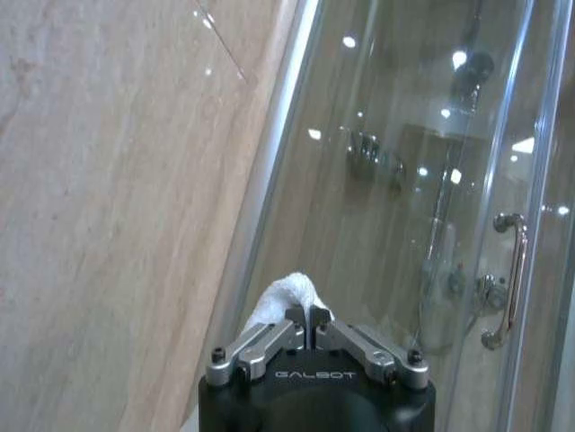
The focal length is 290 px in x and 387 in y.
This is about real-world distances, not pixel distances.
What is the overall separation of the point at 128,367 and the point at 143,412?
0.251 ft

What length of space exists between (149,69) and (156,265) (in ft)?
0.612

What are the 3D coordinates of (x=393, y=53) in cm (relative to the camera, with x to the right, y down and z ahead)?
(19.6, -24.0, 57.3)

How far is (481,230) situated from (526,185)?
8.9cm

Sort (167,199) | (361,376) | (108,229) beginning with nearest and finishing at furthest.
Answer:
(361,376), (108,229), (167,199)

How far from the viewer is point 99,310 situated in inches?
13.10

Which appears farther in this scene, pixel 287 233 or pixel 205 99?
pixel 287 233

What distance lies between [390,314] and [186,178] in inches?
13.94

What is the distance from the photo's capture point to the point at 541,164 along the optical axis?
0.482m

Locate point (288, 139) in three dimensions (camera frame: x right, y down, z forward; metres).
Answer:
(-0.007, -0.119, 0.592)

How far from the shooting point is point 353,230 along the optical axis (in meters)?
0.526

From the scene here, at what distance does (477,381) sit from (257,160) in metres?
0.451

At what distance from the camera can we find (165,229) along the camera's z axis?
0.399 m

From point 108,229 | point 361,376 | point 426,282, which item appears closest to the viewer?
point 361,376

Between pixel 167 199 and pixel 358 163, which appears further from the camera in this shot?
pixel 358 163

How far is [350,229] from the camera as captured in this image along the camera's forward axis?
20.77 inches

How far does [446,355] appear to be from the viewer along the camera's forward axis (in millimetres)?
444

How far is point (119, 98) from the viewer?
1.004ft

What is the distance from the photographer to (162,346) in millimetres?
435

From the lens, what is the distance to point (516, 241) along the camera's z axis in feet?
1.492

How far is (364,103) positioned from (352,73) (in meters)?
0.057

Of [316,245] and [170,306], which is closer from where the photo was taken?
[170,306]

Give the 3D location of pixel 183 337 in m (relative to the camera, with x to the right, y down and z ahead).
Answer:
(-0.177, 0.144, 0.477)
